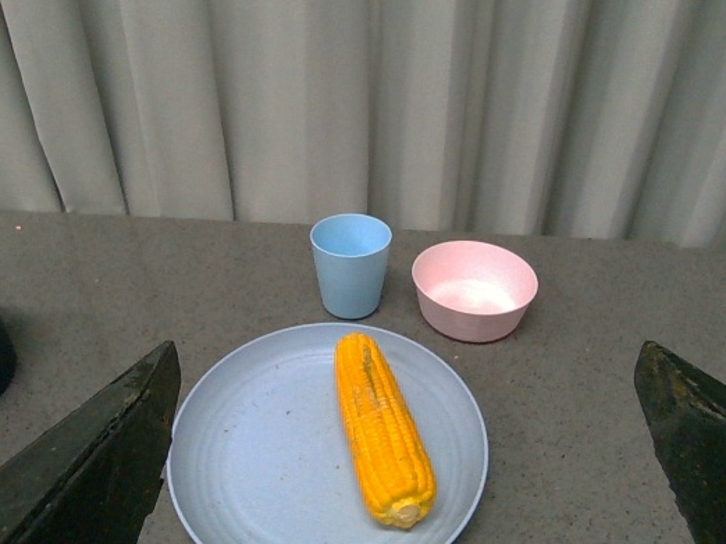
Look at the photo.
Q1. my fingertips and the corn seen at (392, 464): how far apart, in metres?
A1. The gap is 0.277 m.

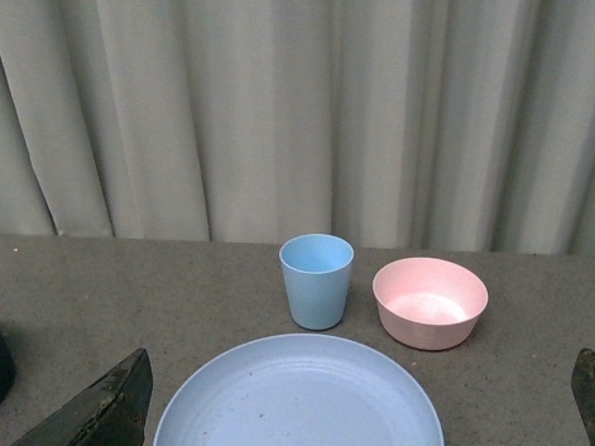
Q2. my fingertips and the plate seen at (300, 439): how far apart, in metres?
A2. The gap is 0.346 m.

